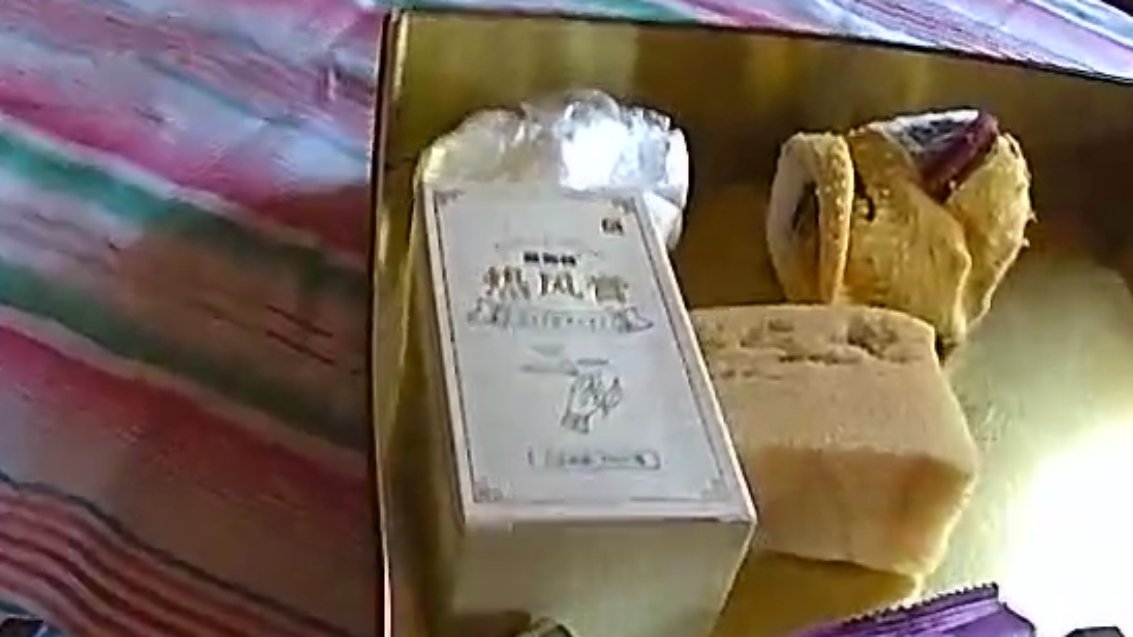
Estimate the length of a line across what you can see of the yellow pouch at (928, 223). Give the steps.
Physical span ~ 7.2 cm
Edges: (775, 168), (1020, 256)
Span in pixels = sqrt((1020 - 775)**2 + (256 - 168)**2) = 260 px
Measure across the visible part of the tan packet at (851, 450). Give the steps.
Physical span ~ 6.6 cm
Edges: (813, 304), (885, 578)
Span in pixels = sqrt((885 - 813)**2 + (578 - 304)**2) = 283 px
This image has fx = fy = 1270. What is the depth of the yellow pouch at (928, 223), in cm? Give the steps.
Depth = focal length * physical span / span in pixels = 1270 * 7.2 / 260 = 35.2 cm
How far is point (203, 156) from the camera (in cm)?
35.4
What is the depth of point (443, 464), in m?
0.220
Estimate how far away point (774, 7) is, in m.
0.476
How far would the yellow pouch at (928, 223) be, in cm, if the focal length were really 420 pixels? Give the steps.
Depth = focal length * physical span / span in pixels = 420 * 7.2 / 260 = 11.6 cm
